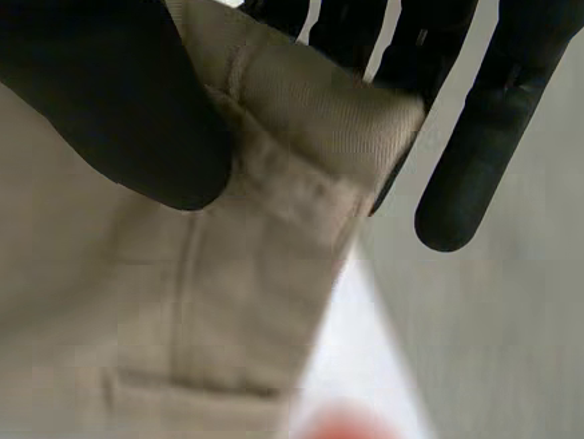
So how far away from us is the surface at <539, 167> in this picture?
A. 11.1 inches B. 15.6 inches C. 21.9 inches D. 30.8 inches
C

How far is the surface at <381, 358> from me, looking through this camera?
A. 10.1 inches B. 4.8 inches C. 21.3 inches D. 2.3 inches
C

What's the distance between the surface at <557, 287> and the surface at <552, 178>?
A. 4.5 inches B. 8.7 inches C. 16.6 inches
A

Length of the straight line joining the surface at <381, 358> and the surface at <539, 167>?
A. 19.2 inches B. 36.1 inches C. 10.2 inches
C

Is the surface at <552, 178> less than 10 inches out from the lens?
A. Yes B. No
B

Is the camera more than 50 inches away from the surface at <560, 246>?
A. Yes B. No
B

